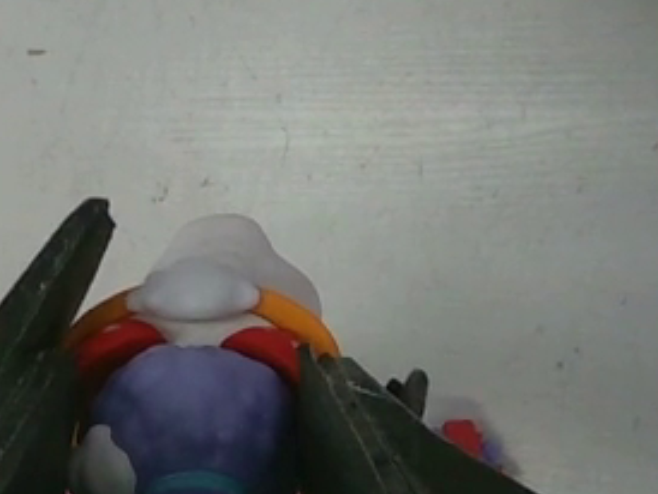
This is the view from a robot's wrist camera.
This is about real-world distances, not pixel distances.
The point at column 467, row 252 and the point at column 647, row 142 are 9.1 centimetres apart.
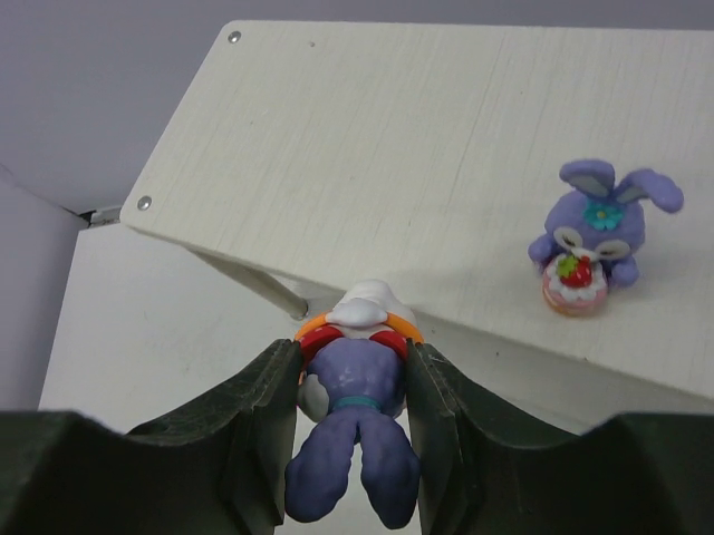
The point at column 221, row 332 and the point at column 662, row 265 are 58.6 centimetres apart.
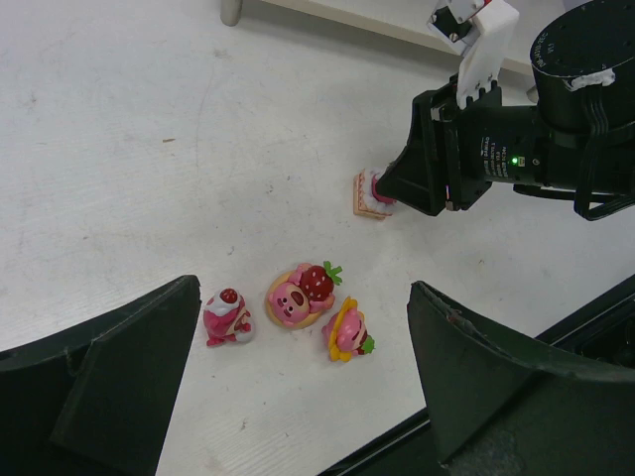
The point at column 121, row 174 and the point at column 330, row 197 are 20.9 centimetres apart.
